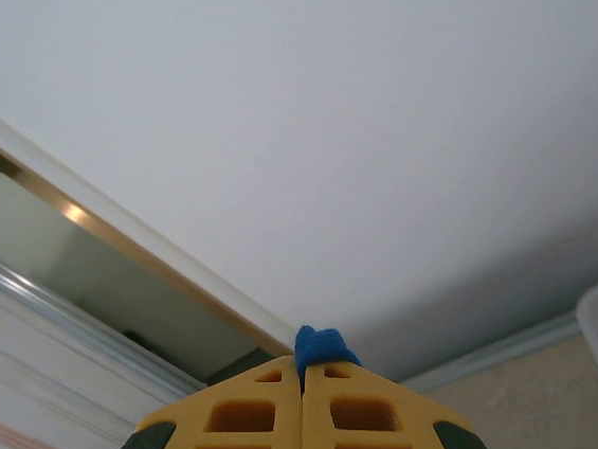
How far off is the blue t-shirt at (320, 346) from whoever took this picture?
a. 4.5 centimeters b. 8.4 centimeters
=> b. 8.4 centimeters
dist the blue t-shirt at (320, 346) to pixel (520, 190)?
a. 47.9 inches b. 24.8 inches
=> b. 24.8 inches
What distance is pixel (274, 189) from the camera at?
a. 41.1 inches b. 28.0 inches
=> b. 28.0 inches
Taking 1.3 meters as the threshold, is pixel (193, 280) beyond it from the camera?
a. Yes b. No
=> b. No
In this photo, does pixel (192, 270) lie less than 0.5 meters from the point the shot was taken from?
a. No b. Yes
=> a. No
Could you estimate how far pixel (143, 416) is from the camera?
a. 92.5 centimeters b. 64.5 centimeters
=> a. 92.5 centimeters
